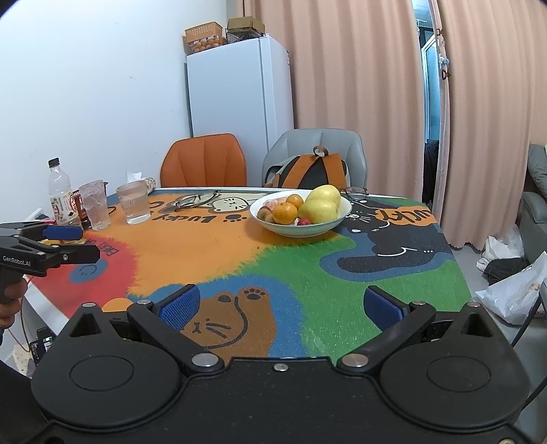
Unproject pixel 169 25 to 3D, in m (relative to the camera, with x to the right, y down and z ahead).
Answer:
(-0.650, -1.178, 1.040)

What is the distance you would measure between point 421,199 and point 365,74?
950mm

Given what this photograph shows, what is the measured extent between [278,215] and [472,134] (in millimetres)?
1636

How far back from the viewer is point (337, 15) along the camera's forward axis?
49.44 inches

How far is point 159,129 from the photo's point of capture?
1.189 metres

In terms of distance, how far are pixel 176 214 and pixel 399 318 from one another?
0.631 metres

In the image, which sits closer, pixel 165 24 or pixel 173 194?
pixel 173 194

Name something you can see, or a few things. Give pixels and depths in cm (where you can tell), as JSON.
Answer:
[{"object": "orange chair", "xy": [204, 160], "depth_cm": 133.2}, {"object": "plastic bottle", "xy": [59, 191]}, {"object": "backpack", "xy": [309, 171], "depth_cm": 98.4}]

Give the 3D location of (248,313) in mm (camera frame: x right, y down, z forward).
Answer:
(-38, 106, 295)

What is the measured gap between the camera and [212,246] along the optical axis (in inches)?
17.98

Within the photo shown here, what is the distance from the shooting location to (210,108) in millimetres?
1322

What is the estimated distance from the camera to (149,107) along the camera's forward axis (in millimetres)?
1093

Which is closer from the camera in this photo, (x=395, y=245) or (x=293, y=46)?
(x=395, y=245)

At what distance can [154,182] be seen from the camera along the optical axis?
877 mm

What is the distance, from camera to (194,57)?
120.5cm

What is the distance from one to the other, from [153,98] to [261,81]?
0.584 metres

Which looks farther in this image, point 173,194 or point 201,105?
point 201,105

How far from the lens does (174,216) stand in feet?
2.019
